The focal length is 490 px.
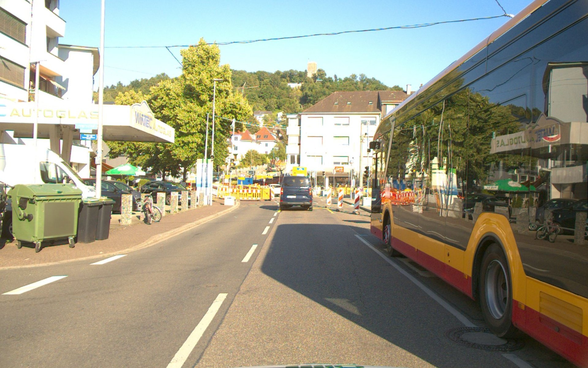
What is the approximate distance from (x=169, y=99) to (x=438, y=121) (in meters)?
38.9

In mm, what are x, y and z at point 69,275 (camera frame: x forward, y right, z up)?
(8406, -3902, -1528)

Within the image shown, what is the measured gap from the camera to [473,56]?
20.1ft

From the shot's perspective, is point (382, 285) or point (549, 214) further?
point (382, 285)

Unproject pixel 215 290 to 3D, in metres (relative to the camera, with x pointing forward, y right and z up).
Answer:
(7.14, -1.20, -1.50)

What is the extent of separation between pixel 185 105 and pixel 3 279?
38.5m

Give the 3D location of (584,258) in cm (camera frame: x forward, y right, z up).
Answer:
(360, 208, -54)

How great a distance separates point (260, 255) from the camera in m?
10.6

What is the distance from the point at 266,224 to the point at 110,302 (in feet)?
43.5

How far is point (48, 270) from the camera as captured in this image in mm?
9090

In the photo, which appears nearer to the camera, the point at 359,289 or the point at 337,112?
the point at 359,289

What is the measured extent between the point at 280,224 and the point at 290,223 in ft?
1.61

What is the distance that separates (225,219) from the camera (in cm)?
2235

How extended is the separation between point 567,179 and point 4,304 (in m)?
7.64

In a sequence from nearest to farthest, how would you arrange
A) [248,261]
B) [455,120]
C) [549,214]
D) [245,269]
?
[549,214] → [455,120] → [245,269] → [248,261]

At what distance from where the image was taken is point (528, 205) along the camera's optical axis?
180 inches

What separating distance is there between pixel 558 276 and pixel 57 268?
8.51 meters

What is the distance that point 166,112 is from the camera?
43.4 m

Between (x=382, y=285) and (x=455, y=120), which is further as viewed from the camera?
(x=382, y=285)

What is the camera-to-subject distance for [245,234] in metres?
15.8

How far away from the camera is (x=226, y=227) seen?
18236 mm

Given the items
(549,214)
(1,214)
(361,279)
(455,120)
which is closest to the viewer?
(549,214)

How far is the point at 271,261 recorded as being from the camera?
32.8ft
